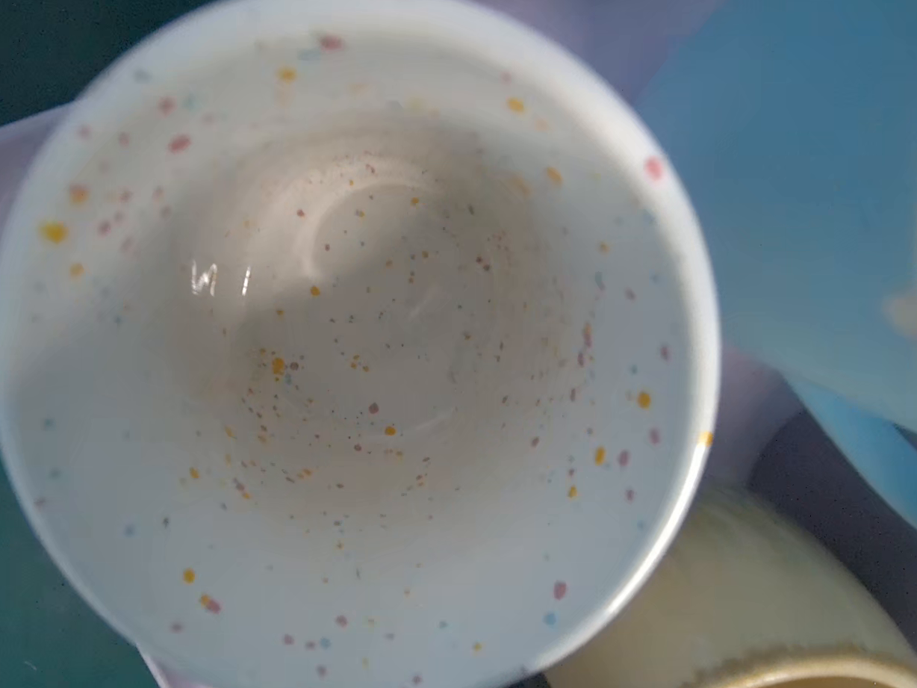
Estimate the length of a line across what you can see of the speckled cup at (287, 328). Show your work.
Real size ~ 8.7 cm
Edges: (3, 233), (703, 469)
Apparent size = sqrt((703 - 3)**2 + (469 - 233)**2) = 739 px
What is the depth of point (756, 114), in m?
0.07
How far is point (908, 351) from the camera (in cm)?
5.4
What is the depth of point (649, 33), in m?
0.13
